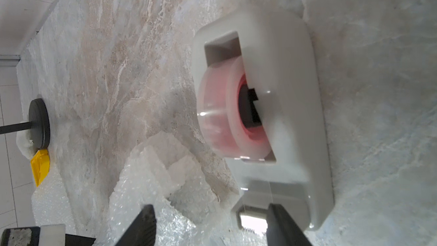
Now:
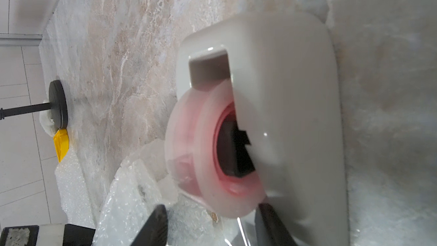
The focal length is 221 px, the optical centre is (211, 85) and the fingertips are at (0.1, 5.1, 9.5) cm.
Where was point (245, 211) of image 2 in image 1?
[263, 153]
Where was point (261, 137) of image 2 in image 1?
[268, 93]
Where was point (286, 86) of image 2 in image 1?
[282, 57]
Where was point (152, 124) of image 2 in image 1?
[152, 124]
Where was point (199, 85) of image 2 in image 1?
[214, 64]
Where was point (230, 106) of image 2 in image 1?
[243, 77]
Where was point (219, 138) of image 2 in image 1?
[237, 97]
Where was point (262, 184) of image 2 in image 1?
[270, 132]
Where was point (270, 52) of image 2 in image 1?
[269, 32]
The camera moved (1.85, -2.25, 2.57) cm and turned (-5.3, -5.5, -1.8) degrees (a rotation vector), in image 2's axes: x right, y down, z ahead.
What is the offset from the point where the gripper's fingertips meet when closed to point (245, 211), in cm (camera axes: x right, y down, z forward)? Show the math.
In image 1: (263, 153)
Lens distortion: small
With the camera's turn undone = (263, 153) rotated by (5.3, 5.5, 1.8) degrees = (283, 135)
Disparity in y = 135 − 211 = -76 px
Pixels from centre = 135 − 85 = 50 px
Depth = (focal length × move down − pixels from centre × move ahead) / disparity = (221 × (-2.25) − 50 × 2.57) / (-76) = (-497.25 − 128.5) / (-76) = -625.75 / (-76) = 8.2 cm
Right of the camera ≈ 1.2 cm
Down from the camera ≈ 4.3 cm
Offset = (right, down, depth) − fingertips = (1.2, 4.3, 8.2) − (0.1, 5.1, 9.5) = (1.1, -0.8, -1.3) cm
Is that point where the fingertips would close? maybe
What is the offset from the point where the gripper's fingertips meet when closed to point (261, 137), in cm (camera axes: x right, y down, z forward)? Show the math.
In image 1: (268, 93)
Lens distortion: small
With the camera's turn undone = (268, 93) rotated by (5.3, 5.5, 1.8) degrees = (291, 75)
Disparity in y = 75 − 137 = -62 px
Pixels from centre = 75 − 85 = -10 px
Depth = (focal length × move down − pixels from centre × move ahead) / disparity = (221 × (-2.25) − (-10) × 2.57) / (-62) = (-497.25 − (-25.7)) / (-62) = -471.55 / (-62) = 7.6 cm
Right of the camera = (x − centre x) × depth / focal length = (261 − 211) × 7.6 / 221 = 1.7 cm
Down from the camera = (y − centre y) × depth / focal length = (137 − 85) × 7.6 / 221 = 1.8 cm
Offset = (right, down, depth) − fingertips = (1.7, 1.8, 7.6) − (0.1, 5.1, 9.5) = (1.6, -3.3, -1.9) cm
Is that point where the fingertips would close? no
